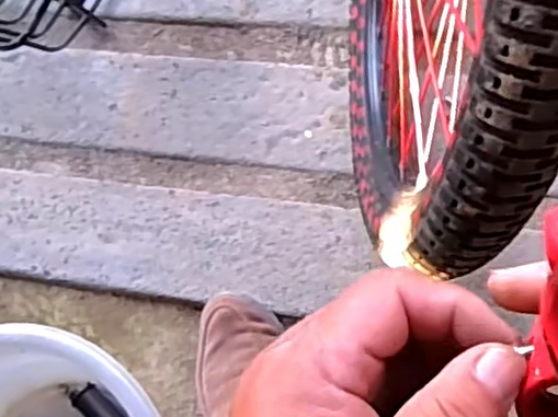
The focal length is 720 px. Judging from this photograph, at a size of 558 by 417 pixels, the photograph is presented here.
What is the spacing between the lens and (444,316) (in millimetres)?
222

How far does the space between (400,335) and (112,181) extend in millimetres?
629

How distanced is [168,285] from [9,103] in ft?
0.936

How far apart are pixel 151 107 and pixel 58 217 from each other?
158mm

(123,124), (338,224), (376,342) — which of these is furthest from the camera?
(123,124)

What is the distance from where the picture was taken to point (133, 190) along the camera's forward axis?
800 millimetres

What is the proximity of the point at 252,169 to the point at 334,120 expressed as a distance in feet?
0.330

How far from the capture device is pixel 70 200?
816 millimetres

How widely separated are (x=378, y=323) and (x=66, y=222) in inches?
25.59

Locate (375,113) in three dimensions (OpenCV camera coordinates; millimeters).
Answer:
(87, -85, 638)

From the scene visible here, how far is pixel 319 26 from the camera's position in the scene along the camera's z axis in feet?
2.465

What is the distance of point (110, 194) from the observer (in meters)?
0.805

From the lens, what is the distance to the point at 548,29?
0.272 m

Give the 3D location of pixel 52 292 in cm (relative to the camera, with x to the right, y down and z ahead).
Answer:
(-24.7, 9.2, 82.0)

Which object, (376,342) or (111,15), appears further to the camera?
(111,15)

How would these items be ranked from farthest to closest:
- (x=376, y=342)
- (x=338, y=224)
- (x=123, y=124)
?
(x=123, y=124), (x=338, y=224), (x=376, y=342)

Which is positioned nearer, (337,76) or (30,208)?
(337,76)

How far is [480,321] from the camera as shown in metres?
0.221

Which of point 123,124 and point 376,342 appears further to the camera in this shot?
point 123,124

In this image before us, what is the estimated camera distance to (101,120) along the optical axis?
2.673ft

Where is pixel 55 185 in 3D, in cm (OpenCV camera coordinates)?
(-24.5, -2.6, 82.4)

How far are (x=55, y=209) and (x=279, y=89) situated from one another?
28.1 centimetres

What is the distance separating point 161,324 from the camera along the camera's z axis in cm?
78.1
